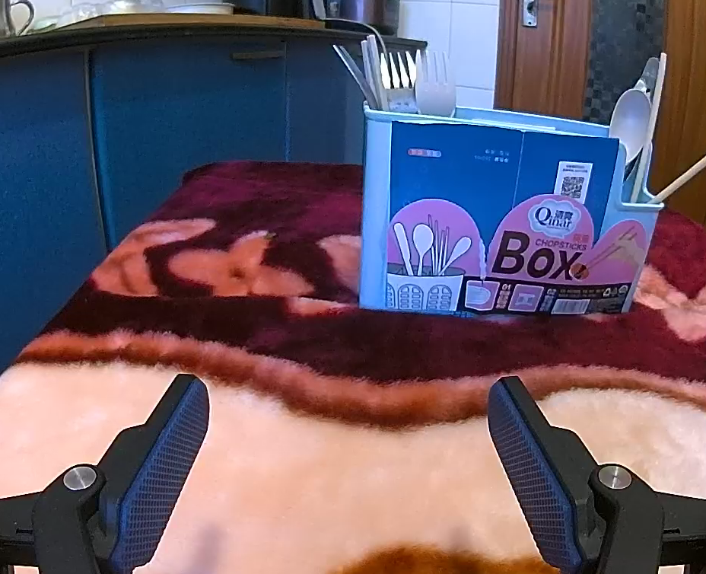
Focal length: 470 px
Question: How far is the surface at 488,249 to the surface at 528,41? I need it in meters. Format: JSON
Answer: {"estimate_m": 1.375}

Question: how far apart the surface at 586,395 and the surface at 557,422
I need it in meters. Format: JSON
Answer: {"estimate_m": 0.028}

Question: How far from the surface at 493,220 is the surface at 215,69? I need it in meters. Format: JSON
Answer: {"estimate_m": 0.668}

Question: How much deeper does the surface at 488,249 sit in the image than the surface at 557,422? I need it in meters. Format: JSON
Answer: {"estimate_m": 0.059}

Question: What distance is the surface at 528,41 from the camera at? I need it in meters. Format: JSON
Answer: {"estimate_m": 1.280}

